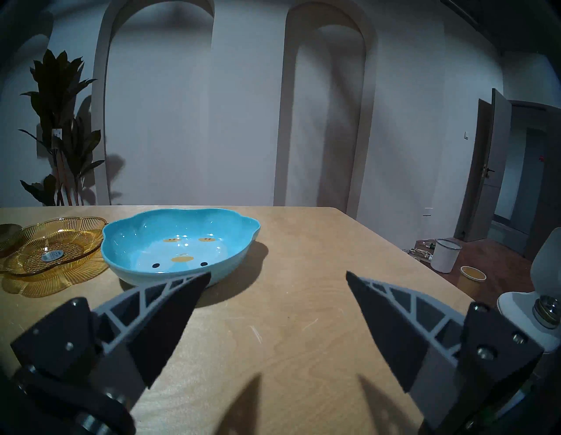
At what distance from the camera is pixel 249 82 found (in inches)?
54.35

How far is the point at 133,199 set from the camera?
159.5 centimetres

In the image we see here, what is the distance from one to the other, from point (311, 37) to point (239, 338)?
2.09 meters

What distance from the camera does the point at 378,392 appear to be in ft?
0.49

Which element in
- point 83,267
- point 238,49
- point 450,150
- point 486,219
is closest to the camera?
point 83,267

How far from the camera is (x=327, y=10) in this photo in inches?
58.43

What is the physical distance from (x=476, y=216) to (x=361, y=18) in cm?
274.3

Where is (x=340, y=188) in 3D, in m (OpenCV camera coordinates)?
(0.607, -0.271, 2.021)

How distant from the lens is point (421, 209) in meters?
2.12

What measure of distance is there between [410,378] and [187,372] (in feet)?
0.56

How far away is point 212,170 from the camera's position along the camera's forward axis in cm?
150.7

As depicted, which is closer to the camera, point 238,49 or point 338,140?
point 238,49

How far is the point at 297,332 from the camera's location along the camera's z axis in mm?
211

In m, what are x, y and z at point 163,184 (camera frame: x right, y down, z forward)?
(-0.897, -0.259, 1.620)

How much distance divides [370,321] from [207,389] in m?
0.14

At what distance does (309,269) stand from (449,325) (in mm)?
268

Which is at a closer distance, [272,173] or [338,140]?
[272,173]

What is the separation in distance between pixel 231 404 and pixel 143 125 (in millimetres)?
1823

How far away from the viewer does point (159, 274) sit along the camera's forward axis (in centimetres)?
19.4

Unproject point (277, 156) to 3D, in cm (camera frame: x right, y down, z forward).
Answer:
(0.4, -50.6, 178.2)

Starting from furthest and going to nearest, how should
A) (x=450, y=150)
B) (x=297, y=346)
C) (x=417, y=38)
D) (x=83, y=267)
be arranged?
(x=450, y=150), (x=417, y=38), (x=83, y=267), (x=297, y=346)

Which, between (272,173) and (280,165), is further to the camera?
(280,165)

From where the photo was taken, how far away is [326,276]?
1.022 feet
